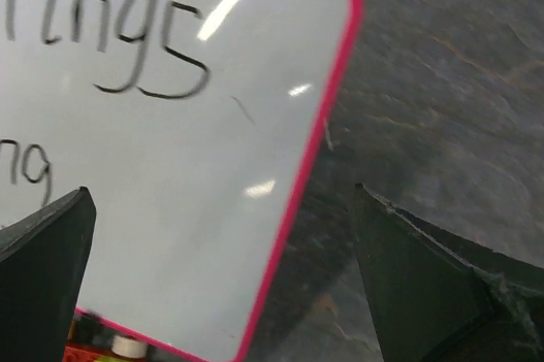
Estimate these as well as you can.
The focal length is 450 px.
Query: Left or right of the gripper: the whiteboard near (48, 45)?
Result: Left!
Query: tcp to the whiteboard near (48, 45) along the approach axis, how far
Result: 133 mm or so.
